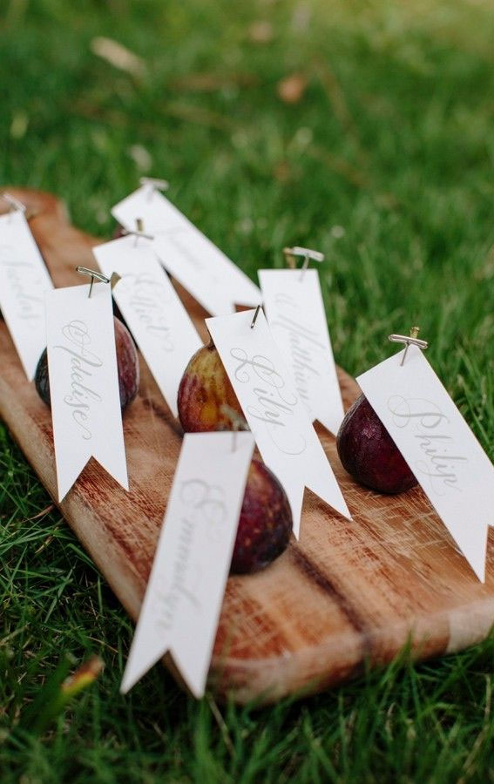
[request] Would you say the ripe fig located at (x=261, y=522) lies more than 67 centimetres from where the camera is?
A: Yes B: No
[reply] B
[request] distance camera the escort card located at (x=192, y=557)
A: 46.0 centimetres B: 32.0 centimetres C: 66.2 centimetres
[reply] A
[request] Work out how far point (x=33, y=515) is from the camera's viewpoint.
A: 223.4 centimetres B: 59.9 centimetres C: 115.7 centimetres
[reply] B
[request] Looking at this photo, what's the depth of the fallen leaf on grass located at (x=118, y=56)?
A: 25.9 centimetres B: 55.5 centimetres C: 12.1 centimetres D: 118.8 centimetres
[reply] D
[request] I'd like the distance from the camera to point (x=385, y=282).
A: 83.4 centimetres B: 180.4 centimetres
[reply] A
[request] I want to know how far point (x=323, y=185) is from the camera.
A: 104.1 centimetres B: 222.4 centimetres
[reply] A
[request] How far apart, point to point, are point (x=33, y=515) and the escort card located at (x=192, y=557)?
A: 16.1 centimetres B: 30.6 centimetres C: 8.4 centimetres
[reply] A
